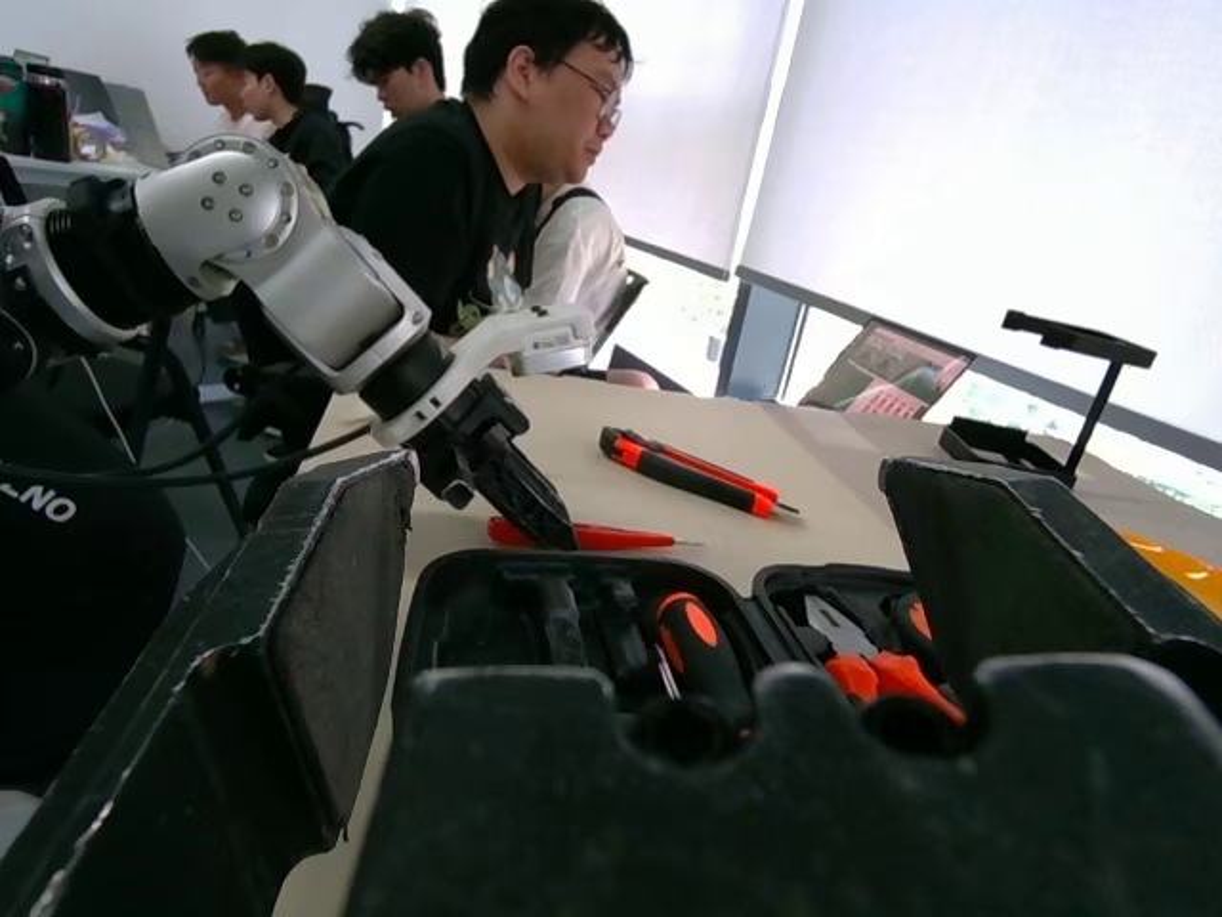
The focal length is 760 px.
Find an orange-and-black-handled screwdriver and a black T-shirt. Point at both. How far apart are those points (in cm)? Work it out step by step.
Orange-and-black-handled screwdriver: at (694, 640), depth: about 30.8 cm
Black T-shirt: at (426, 195), depth: about 91.9 cm
Gap in the image plane: about 46.9 cm
Depth gap = 91.9 - 30.8 = 61.1 cm
Straight-line distance = sqrt(gap in the image plane^2 + depth gap^2) = sqrt(46.9^2 + 61.1^2) = 77.0 cm
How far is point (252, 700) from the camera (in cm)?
5.9
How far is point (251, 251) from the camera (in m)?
0.314
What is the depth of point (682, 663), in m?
0.301
